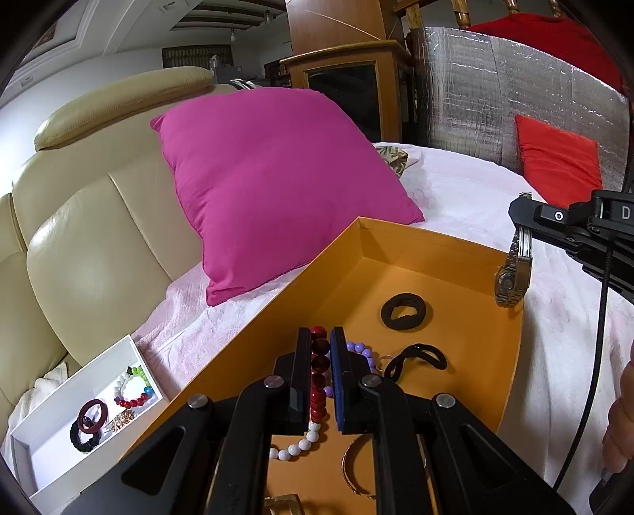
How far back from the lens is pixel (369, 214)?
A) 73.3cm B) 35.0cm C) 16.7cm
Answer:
B)
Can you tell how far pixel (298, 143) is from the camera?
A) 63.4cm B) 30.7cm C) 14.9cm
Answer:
B)
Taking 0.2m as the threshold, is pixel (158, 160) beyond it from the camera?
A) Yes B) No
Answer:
A)
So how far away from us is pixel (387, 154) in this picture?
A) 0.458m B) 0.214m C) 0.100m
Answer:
A)
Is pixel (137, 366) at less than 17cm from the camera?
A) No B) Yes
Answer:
A)
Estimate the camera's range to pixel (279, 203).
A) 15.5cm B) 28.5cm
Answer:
B)
